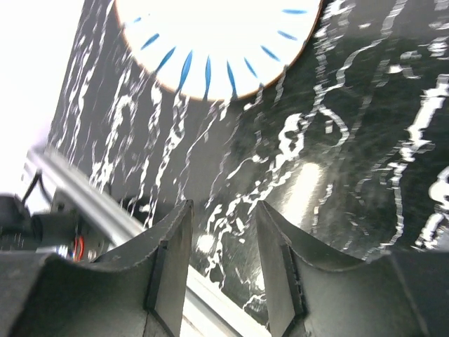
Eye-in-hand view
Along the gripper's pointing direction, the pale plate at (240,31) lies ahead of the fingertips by 0.21 m.
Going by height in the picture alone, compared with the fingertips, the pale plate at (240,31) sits higher.
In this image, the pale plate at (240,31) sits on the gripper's right.
